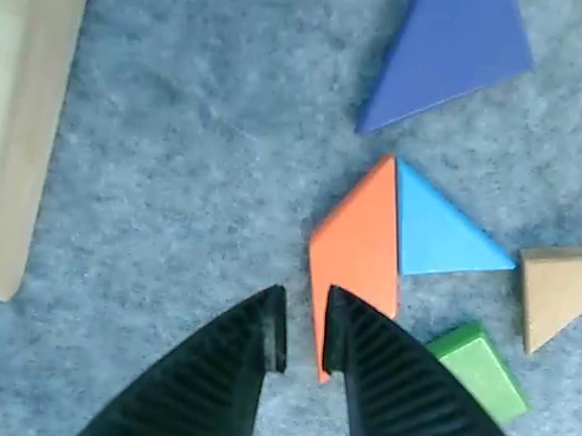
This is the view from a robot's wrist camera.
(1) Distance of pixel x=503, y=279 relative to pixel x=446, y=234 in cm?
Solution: Approx. 3.0 cm.
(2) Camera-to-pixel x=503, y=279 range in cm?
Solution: Approx. 16.3 cm.
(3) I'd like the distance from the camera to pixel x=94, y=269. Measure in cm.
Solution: Approx. 17.0 cm.
